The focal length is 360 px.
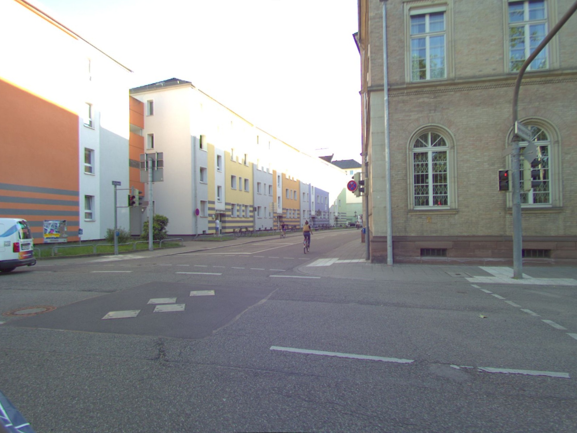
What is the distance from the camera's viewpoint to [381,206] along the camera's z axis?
12.4 metres

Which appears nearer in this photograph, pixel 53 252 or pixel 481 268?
pixel 481 268

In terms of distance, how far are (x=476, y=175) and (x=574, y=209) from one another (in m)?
2.94

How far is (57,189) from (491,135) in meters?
20.5

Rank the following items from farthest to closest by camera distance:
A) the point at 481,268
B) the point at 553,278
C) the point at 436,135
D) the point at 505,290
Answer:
the point at 436,135 > the point at 481,268 > the point at 553,278 > the point at 505,290

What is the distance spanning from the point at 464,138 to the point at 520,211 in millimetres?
3334

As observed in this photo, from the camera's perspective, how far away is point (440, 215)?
39.7 ft

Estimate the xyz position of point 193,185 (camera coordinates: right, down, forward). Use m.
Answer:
(-7.65, -2.45, 28.81)

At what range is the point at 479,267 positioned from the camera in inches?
456

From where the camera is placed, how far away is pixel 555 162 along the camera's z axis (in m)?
11.6

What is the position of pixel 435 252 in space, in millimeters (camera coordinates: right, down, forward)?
(4970, 1179, 12316)

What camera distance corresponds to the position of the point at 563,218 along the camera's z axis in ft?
37.4

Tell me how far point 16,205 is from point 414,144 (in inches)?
708

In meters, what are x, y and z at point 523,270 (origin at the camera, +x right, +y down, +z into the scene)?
(6.16, 1.38, 9.63)

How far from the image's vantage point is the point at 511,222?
460 inches

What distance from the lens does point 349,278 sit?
10087mm

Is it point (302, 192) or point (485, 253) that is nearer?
point (485, 253)

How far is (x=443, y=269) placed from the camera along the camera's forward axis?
11.4 metres

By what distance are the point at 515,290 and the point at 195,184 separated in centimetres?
2468

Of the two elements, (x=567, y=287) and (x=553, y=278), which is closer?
(x=567, y=287)

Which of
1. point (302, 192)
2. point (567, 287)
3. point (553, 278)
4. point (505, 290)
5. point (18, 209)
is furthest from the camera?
point (302, 192)

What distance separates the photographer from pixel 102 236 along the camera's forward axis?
2256cm

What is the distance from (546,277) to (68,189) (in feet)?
72.2
